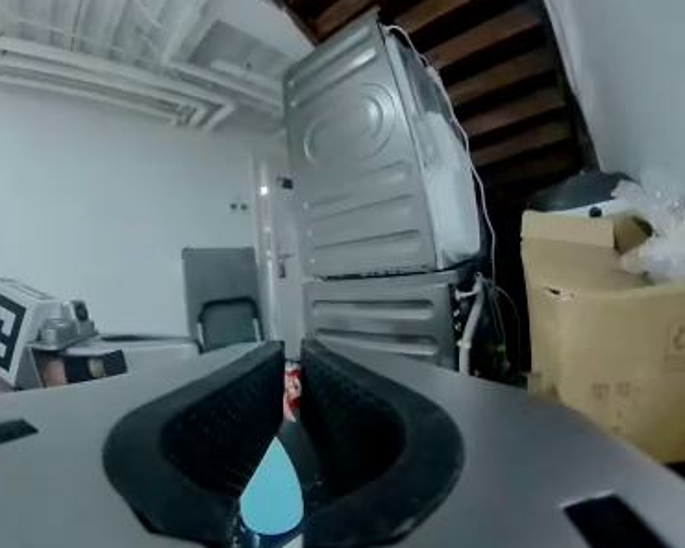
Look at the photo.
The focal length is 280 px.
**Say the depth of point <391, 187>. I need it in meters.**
0.756

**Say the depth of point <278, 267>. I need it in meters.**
2.679

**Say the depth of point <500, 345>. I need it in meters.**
0.957

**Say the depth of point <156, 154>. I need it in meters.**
1.797

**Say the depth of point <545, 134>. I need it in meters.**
1.629

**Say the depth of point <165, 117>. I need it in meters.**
1.760

